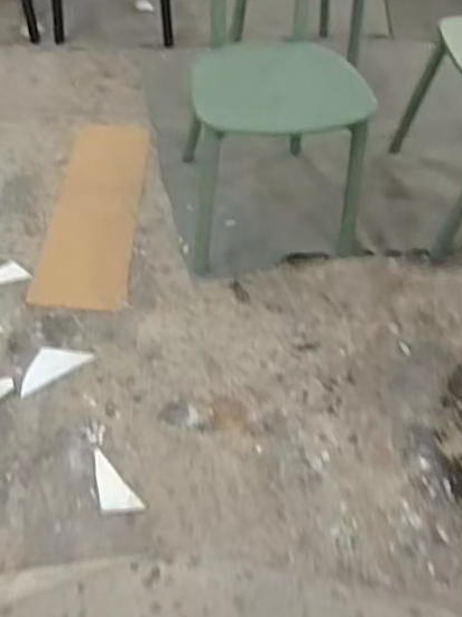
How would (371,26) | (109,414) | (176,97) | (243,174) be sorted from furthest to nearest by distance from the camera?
(371,26) → (176,97) → (243,174) → (109,414)

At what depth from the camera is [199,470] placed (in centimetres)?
149.5

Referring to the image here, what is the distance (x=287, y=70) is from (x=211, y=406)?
33.25 inches

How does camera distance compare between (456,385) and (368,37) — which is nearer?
(456,385)

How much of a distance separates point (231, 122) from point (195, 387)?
649 millimetres

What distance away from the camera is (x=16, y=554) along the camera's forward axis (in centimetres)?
134.9

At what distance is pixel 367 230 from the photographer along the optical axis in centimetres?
190.8

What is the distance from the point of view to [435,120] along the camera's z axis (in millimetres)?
2053

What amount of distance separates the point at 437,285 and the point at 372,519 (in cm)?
72.5

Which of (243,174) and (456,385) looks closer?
(456,385)

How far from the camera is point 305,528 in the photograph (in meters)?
1.426

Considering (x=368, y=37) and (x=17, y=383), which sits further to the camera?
(x=368, y=37)

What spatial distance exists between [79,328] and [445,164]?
1264mm

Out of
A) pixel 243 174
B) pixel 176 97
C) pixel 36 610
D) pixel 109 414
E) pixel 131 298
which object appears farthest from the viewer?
pixel 176 97

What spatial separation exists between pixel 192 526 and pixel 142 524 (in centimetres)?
10.4

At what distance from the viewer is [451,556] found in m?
1.414

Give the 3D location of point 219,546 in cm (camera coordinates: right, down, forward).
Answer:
(-2.5, 49.2, 138.9)

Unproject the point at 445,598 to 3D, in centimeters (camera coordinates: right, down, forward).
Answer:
(42.9, 57.9, 136.1)

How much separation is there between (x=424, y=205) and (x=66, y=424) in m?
1.217

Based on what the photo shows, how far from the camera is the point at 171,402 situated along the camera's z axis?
1601 mm

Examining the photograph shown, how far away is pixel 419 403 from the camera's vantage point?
1.610 metres

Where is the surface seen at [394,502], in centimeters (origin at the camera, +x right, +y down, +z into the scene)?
(35.4, 42.0, 146.8)

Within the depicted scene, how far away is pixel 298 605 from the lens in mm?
1334
